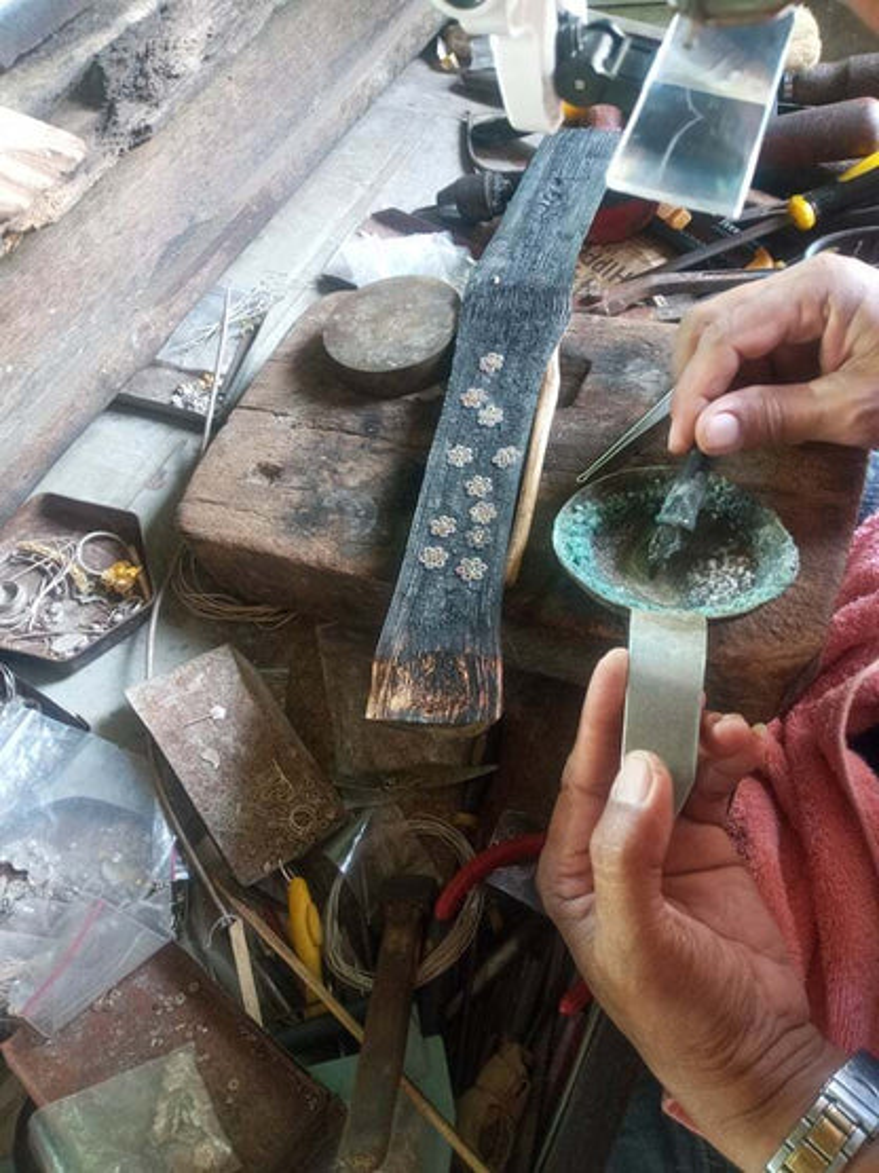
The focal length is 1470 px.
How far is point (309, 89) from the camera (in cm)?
91.5
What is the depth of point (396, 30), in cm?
100.1
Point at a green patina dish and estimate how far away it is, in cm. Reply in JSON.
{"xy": [696, 573], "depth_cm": 62.2}
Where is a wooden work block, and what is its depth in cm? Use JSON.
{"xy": [364, 485], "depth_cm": 68.7}
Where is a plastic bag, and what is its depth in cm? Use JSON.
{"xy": [402, 258], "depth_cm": 86.5}
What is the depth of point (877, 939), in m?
0.574
